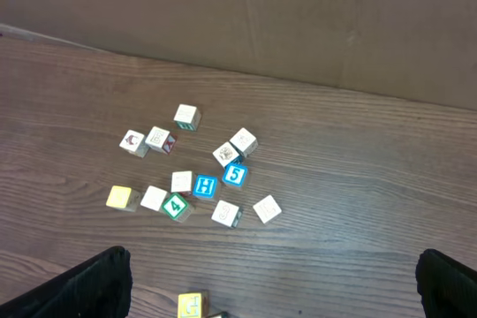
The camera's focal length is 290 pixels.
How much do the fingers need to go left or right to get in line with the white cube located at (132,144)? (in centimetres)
23.4 centimetres to the left
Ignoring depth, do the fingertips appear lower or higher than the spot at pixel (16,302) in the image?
higher
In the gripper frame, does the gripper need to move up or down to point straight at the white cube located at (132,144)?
down
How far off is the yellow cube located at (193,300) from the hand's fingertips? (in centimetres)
about 32.3 centimetres
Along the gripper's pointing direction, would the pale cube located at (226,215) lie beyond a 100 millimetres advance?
yes
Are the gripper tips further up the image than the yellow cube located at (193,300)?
yes
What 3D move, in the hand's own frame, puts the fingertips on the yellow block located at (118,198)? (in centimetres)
23.8 centimetres to the left, 15.6 centimetres down, 28.1 centimetres forward
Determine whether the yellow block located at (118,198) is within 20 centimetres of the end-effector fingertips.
no
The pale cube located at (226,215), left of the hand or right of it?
left
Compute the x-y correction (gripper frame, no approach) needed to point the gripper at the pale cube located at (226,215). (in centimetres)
7.6 centimetres to the left, 16.8 centimetres down
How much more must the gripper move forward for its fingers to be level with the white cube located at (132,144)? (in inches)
about 13.6 inches
